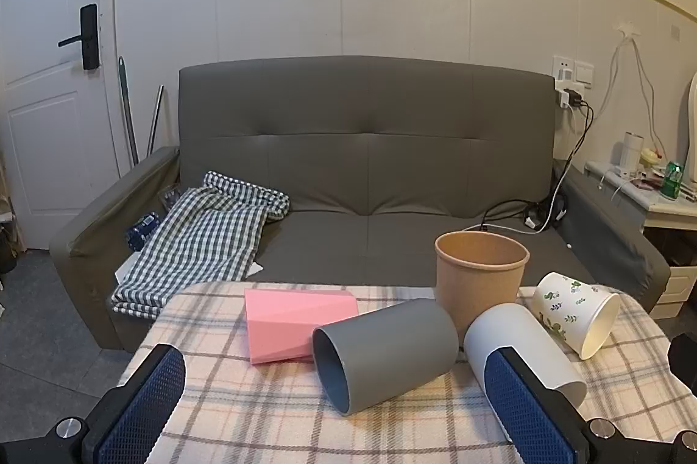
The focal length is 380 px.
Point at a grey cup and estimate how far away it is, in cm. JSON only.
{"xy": [369, 358], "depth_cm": 24.8}
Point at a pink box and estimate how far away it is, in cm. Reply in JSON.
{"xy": [281, 319], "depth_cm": 29.5}
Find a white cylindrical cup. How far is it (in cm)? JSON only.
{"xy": [576, 311], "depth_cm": 29.6}
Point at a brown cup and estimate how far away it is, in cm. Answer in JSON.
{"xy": [484, 270], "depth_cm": 28.8}
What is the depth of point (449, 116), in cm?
98.1
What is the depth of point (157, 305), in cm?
69.0
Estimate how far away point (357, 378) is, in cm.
24.0
